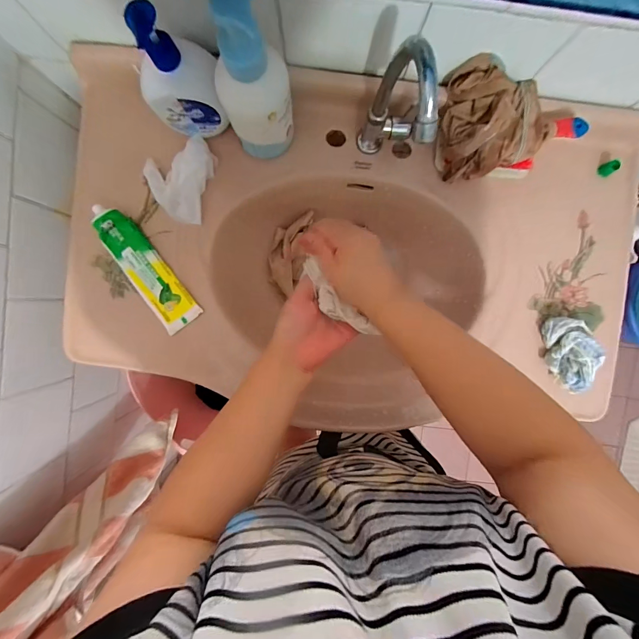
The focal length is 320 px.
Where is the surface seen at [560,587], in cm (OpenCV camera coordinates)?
(13.4, 14.9, 18.0)

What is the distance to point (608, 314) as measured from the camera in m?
0.47

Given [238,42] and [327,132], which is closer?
[238,42]

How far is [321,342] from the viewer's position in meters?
0.37

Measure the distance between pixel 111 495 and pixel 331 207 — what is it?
0.67m

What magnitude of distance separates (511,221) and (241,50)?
0.40 meters

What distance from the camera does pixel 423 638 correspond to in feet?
0.56

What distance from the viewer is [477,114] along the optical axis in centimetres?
39.7

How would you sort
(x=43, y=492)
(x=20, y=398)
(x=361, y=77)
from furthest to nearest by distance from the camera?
1. (x=43, y=492)
2. (x=20, y=398)
3. (x=361, y=77)

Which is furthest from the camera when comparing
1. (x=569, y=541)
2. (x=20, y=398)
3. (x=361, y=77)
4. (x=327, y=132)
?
(x=20, y=398)

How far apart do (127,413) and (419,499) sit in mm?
771

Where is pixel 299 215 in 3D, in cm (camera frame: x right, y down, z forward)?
(-3.3, -17.0, 52.9)

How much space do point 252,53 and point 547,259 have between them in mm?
452

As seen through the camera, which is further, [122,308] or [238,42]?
[122,308]

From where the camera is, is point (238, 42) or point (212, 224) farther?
point (212, 224)

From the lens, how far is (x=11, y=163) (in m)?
0.46

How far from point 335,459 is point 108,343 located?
0.37 metres

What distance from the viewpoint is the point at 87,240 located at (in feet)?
1.50

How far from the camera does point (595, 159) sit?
463mm

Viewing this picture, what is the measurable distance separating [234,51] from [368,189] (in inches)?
9.26

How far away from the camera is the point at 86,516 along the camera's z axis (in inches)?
22.75

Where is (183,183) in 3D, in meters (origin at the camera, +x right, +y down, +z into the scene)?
(-0.183, -0.183, 0.438)

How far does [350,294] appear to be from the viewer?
357mm
